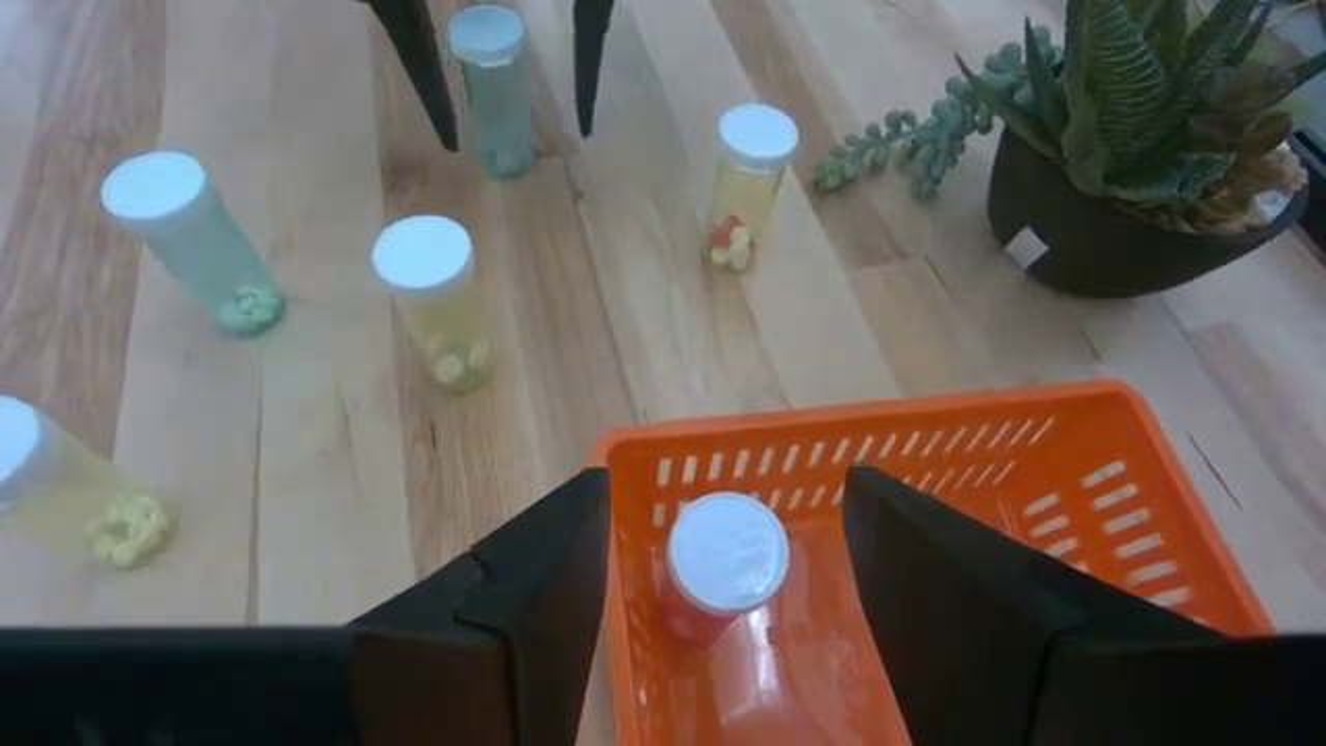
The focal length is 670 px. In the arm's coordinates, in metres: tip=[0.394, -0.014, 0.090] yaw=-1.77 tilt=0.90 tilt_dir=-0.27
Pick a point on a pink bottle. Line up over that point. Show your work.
Pink bottle: at (730, 537)
Spot straight below the gripper: (695, 561)
Error right in the picture ≈ 0.008 m
Error up in the picture ≈ 0.005 m
Picture right, in the arm's axes = (cos(yaw), sin(yaw)) = (cos(-1.77), sin(-1.77)) = (-0.198, -0.980)
Picture up, in the arm's axes = (-sin(yaw), cos(yaw)) = (0.980, -0.198)
Move = error right · picture right + error up · picture up = 0.008 · (-0.198, -0.980) + 0.005 · (0.980, -0.198) = (0.003, -0.009) m
New position = tip + move = (0.394, -0.014) + (0.003, -0.009) = (0.397, -0.023) m
Distance to move = √(0.003² + (-0.009)²) = 0.009 m
Already lined up (within 0.02 m)? 0.009 < 0.02, so yes
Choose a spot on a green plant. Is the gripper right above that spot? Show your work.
Green plant: at (1121, 102)
Spot straight below the gripper: (695, 561)
Error right in the picture ≈ 0.130 m
Error up in the picture ≈ 0.134 m
Picture right, in the arm's axes = (cos(yaw), sin(yaw)) = (cos(-1.77), sin(-1.77)) = (-0.198, -0.980)
Picture up, in the arm's axes = (-sin(yaw), cos(yaw)) = (0.980, -0.198)
Move = error right · picture right + error up · picture up = 0.130 · (-0.198, -0.980) + 0.134 · (0.980, -0.198) = (0.106, -0.154) m
New position = tip + move = (0.394, -0.014) + (0.106, -0.154) = (0.500, -0.168) m
Distance to move = √(0.106² + (-0.154)²) = 0.187 m
Lined up (within 0.02 m)? 0.187 ≥ 0.02, so no
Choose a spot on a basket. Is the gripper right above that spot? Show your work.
Basket: at (1047, 458)
Spot straight below the gripper: (695, 561)
Error right in the picture ≈ 0.114 m
Error up in the picture ≈ 0.042 m
Picture right, in the arm's axes = (cos(yaw), sin(yaw)) = (cos(-1.77), sin(-1.77)) = (-0.198, -0.980)
Picture up, in the arm's axes = (-sin(yaw), cos(yaw)) = (0.980, -0.198)
Move = error right · picture right + error up · picture up = 0.114 · (-0.198, -0.980) + 0.042 · (0.980, -0.198) = (0.019, -0.120) m
New position = tip + move = (0.394, -0.014) + (0.019, -0.120) = (0.413, -0.134) m
Distance to move = √(0.019² + (-0.120)²) = 0.121 m
Lined up (within 0.02 m)? 0.121 ≥ 0.02, so no
